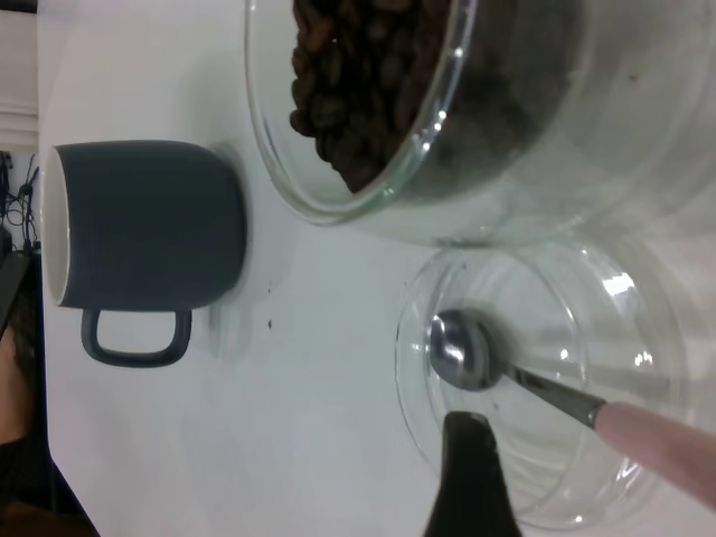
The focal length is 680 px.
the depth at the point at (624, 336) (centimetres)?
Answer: around 17.8 cm
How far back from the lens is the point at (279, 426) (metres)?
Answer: around 0.346 m
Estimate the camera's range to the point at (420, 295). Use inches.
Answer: around 9.7 in
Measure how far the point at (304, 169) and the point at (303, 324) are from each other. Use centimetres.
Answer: around 15.3 cm
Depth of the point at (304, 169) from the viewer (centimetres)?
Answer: around 17.5 cm
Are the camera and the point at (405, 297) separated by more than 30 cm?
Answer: nope
